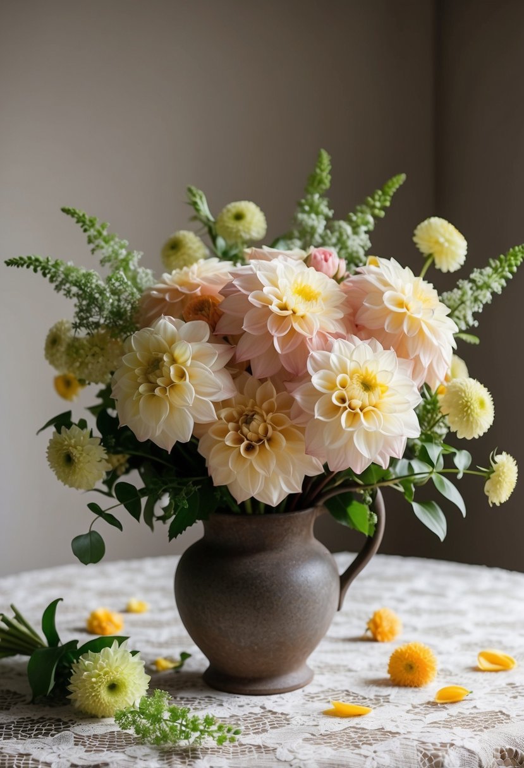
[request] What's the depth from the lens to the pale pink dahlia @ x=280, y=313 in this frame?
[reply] 109.9 cm.
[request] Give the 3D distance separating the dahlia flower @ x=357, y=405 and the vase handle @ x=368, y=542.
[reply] 23.1 cm.
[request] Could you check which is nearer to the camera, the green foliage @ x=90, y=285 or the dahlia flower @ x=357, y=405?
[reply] The dahlia flower.
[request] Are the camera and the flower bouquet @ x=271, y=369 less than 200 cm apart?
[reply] Yes.
